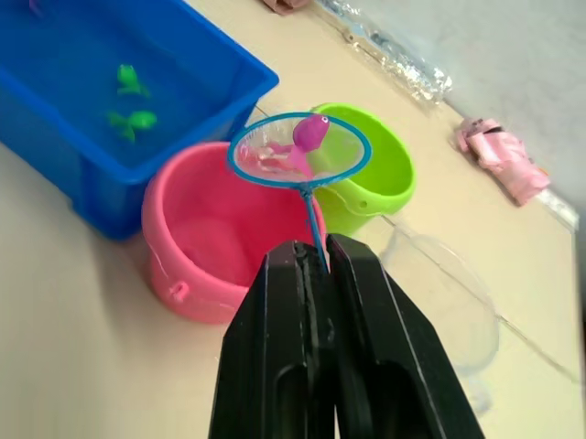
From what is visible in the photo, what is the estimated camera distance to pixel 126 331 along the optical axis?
0.242m

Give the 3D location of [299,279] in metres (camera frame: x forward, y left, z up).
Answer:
(0.071, -0.001, -0.013)

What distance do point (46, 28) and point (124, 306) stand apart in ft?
0.918

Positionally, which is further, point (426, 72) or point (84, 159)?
point (426, 72)

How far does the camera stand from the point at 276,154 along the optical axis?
0.200 metres

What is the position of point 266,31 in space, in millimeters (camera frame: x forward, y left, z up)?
(535, 40, 277)

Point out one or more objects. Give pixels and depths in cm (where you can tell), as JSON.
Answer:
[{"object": "net", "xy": [299, 149]}, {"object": "pink bucket", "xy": [215, 233], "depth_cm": 28.9}, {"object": "pink fish", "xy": [310, 133], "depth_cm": 20.3}]

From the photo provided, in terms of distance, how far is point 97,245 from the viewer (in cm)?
26.1

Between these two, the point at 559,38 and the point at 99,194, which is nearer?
the point at 99,194

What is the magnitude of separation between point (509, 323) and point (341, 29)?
1.772 ft

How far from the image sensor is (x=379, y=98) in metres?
0.584

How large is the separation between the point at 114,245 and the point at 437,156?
485 mm

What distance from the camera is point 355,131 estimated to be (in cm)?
20.4

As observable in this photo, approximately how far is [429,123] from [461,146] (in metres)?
0.068

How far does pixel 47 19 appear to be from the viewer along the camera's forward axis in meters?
0.341

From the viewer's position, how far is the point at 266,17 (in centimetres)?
55.7

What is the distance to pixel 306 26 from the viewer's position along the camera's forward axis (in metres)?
0.601

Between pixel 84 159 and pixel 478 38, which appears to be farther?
pixel 478 38
